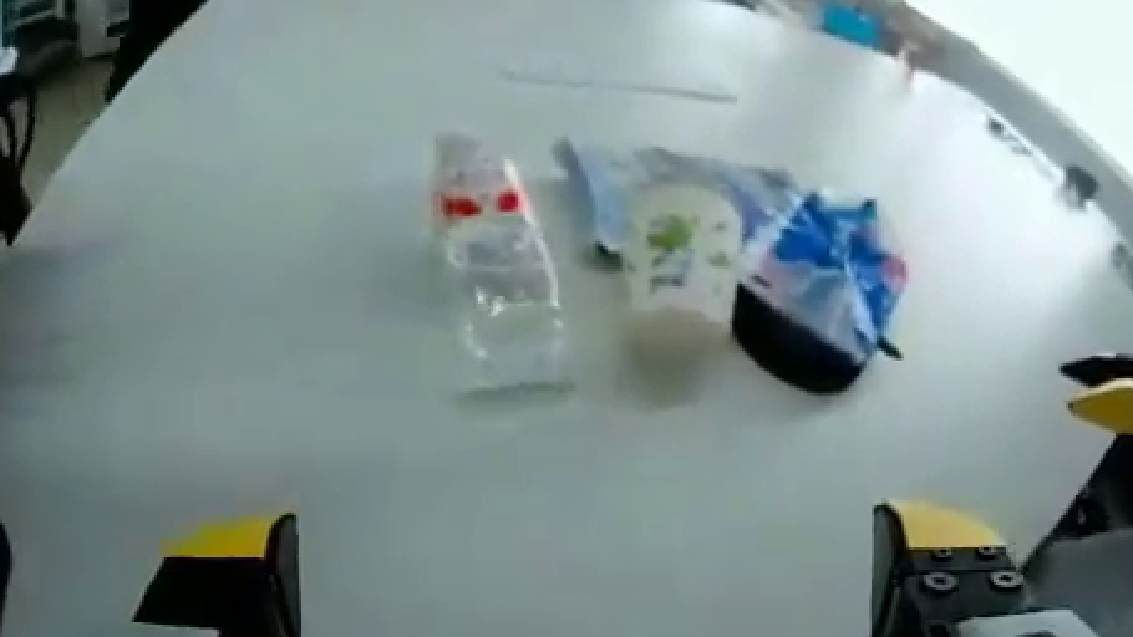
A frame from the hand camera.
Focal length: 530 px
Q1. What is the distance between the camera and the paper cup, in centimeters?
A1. About 25.9 cm

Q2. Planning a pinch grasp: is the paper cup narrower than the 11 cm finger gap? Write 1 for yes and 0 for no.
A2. 1

